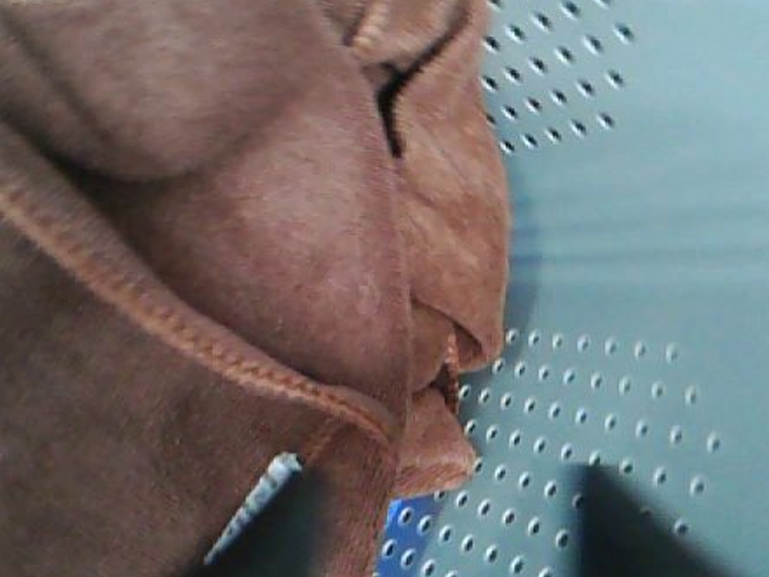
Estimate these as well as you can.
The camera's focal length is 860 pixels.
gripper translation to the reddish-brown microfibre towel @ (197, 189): left: 0.054 m, up: 0.027 m, forward: 0.093 m
